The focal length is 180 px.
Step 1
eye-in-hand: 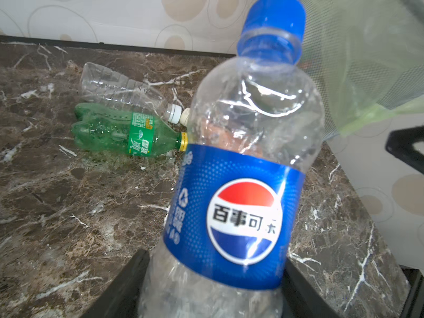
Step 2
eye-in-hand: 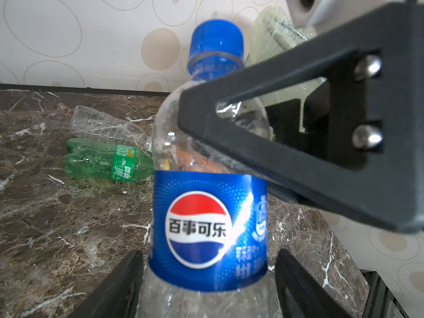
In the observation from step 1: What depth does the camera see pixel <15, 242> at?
Seen from the camera, pixel <15, 242> lies at a depth of 19.4 cm.

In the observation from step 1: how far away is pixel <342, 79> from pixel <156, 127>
Measured point to point, pixel <156, 127> and pixel <342, 79> are 26.1 cm apart.

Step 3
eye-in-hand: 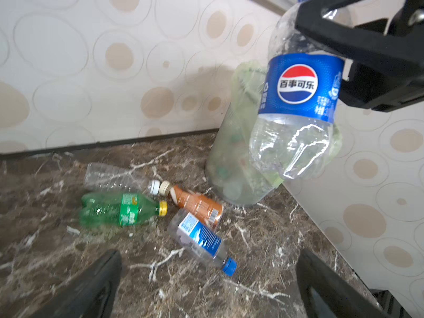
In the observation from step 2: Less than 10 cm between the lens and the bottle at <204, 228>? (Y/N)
Y

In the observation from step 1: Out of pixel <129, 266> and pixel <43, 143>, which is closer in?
Looking at pixel <129, 266> and pixel <43, 143>, what sits nearer the lens is pixel <129, 266>.

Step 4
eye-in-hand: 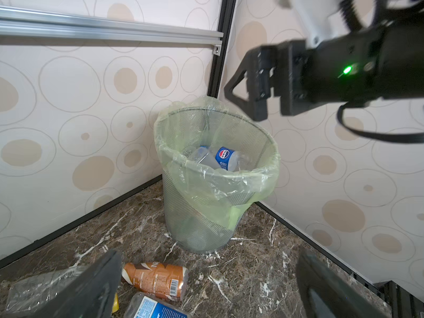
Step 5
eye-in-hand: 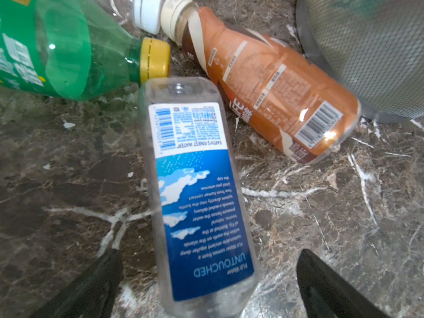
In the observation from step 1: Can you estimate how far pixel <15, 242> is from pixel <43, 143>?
The segment joining pixel <43, 143> and pixel <15, 242> has a length of 11.7 cm.

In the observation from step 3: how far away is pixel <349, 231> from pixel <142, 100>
The Euclidean distance from pixel <142, 100> to pixel <349, 231> measures 77.2 cm.

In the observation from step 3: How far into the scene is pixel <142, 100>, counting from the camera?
The z-distance from the camera to pixel <142, 100> is 49.7 cm.

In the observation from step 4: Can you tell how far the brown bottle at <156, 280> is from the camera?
The brown bottle at <156, 280> is at a depth of 35.8 cm.

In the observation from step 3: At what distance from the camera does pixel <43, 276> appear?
The range from the camera to pixel <43, 276> is 28.1 cm.

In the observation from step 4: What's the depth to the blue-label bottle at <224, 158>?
The camera is separated from the blue-label bottle at <224, 158> by 46.7 cm.

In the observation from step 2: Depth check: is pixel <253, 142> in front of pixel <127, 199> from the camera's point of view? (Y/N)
Y

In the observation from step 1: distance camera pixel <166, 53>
The range from the camera to pixel <166, 53> is 40.9 cm.

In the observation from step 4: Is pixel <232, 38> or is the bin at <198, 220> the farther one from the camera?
Between pixel <232, 38> and the bin at <198, 220>, the object deeper in the scene is pixel <232, 38>.

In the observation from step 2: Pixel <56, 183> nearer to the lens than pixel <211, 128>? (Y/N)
N

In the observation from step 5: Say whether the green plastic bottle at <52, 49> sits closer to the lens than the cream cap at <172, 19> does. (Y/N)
Y

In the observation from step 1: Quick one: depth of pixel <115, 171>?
The camera depth at pixel <115, 171> is 26.7 cm.

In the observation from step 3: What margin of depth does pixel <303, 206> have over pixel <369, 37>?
The camera's distance to pixel <303, 206> is greater than its distance to pixel <369, 37> by 60.8 cm.

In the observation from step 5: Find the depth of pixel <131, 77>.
Pixel <131, 77> is at a depth of 11.9 cm.

